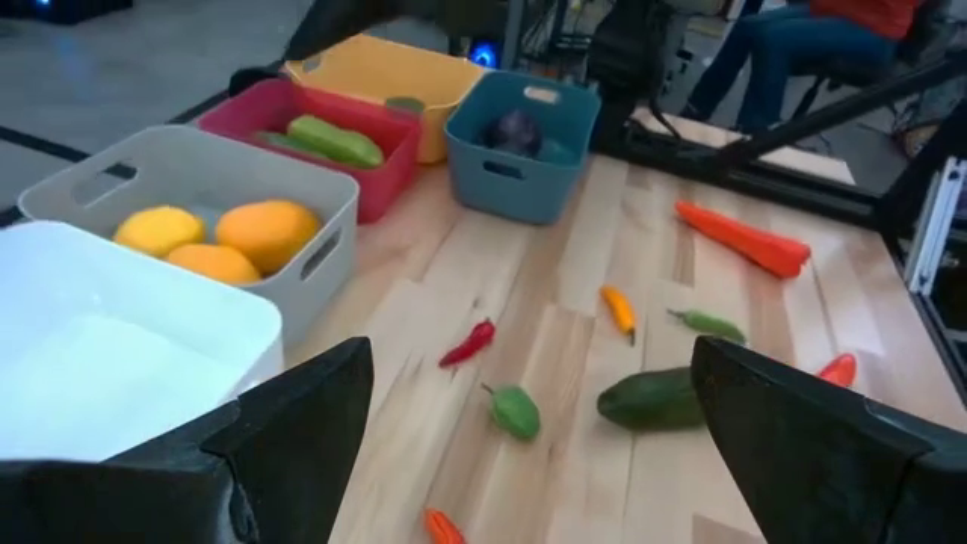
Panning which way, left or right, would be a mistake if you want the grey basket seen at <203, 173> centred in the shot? right
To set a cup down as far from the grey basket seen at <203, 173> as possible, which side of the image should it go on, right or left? right
